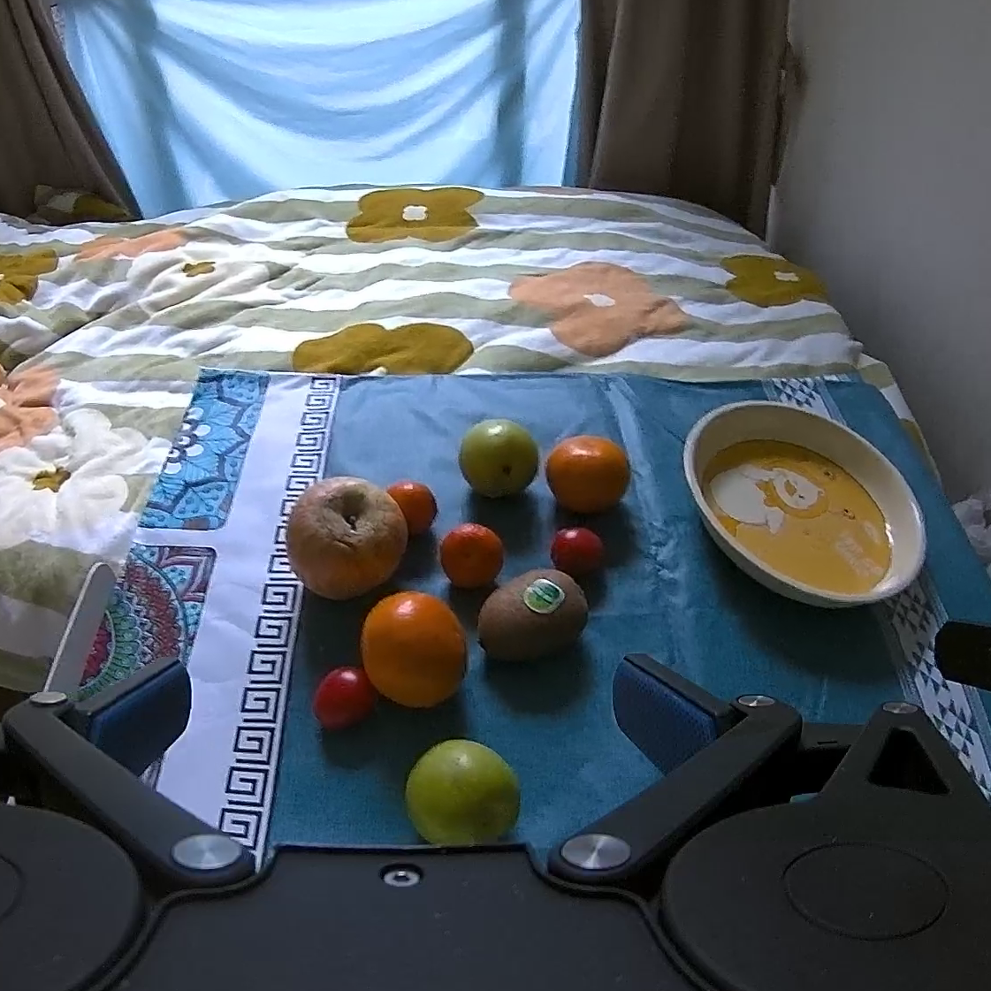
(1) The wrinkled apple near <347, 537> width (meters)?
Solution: About 0.070 meters
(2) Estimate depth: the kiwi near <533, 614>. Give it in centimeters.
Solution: About 34.8 centimeters
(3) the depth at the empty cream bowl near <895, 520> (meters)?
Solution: About 0.398 meters
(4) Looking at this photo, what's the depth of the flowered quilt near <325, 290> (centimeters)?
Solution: About 107.0 centimeters
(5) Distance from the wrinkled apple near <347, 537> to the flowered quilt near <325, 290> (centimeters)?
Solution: About 81.5 centimeters
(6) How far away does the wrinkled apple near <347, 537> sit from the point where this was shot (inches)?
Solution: About 14.3 inches
